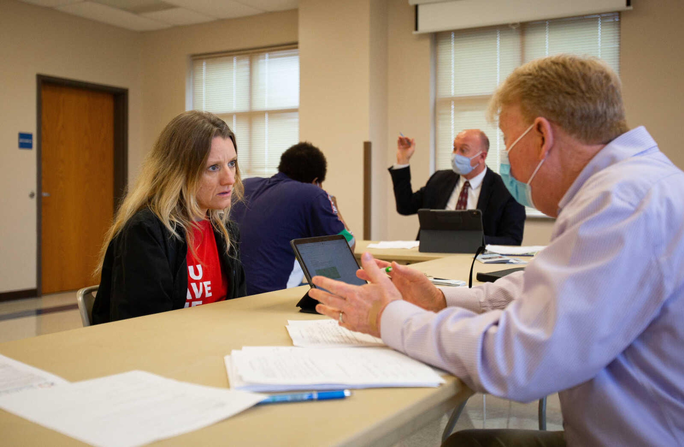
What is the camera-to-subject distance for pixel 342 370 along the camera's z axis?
943 mm

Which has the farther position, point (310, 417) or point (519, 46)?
point (519, 46)

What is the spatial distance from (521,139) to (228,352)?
0.68m

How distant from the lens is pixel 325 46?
5.66m

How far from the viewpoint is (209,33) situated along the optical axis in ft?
21.7

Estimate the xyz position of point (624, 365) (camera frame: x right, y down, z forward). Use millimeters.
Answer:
(438, 220, 900)

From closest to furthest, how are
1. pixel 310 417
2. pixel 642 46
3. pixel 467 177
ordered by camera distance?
pixel 310 417, pixel 467 177, pixel 642 46

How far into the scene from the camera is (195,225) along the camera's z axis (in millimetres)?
1803

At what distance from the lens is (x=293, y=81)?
20.7 feet

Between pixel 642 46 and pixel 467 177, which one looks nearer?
pixel 467 177

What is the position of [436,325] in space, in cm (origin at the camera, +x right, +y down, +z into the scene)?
(16, 17, 96)

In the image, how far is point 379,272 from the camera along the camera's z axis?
1122mm

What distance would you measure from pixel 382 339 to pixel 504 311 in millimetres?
245

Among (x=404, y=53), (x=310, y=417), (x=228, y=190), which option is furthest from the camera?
(x=404, y=53)

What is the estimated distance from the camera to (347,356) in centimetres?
102

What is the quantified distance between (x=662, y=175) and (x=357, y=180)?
186 inches

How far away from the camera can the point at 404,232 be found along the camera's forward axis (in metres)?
5.82

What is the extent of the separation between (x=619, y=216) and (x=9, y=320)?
5.03m

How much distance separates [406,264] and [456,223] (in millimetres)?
342

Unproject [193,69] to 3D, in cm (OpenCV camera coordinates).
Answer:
(-177, -183, 691)

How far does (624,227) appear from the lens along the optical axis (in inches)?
32.7

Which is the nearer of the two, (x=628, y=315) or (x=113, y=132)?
(x=628, y=315)

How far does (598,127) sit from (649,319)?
14.1 inches
